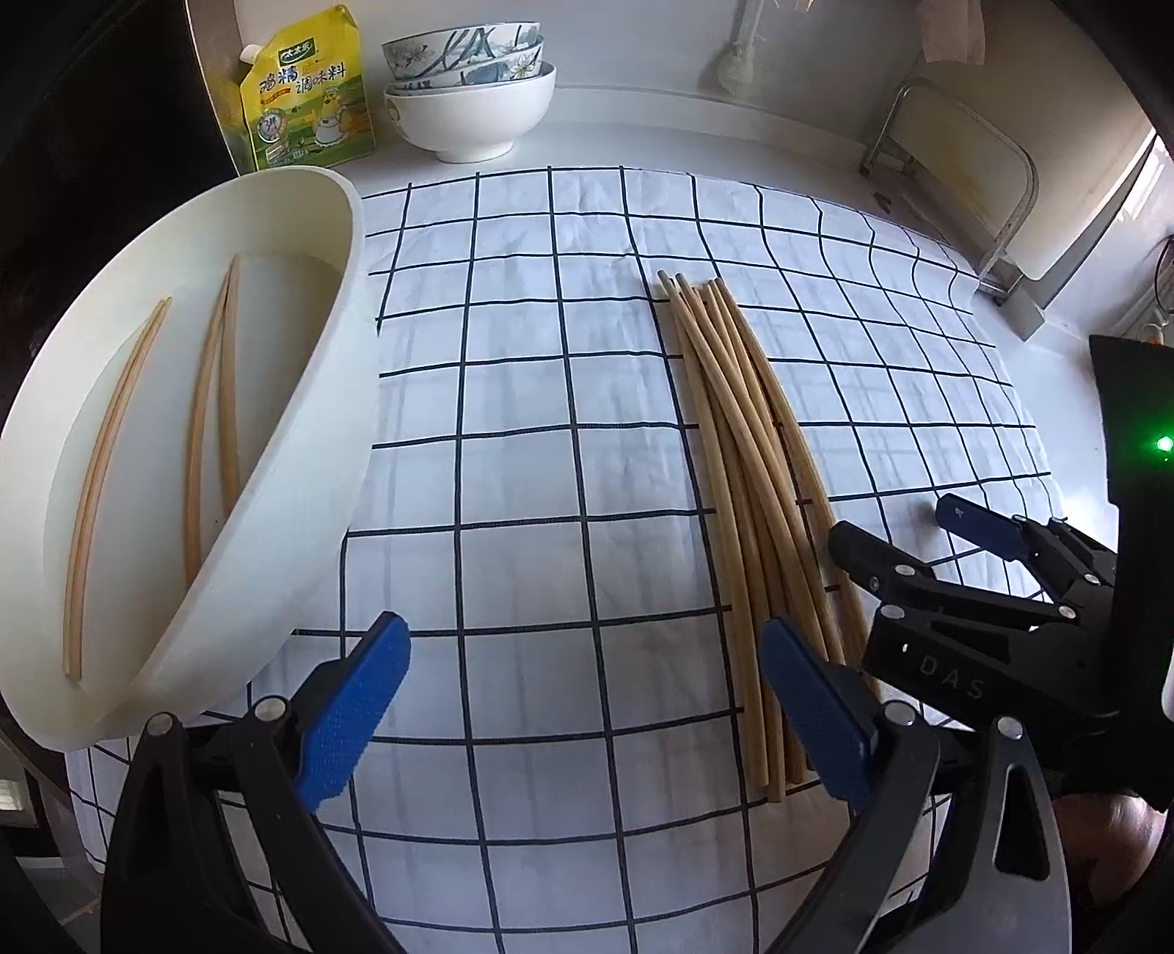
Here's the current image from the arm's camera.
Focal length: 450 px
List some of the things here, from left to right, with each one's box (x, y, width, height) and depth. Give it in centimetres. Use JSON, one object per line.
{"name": "wooden chopstick", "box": [218, 255, 23, 265], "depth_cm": 13.4}
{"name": "wooden chopstick", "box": [680, 335, 89, 452], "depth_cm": 18.1}
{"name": "wooden chopstick", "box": [715, 278, 154, 388], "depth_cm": 15.1}

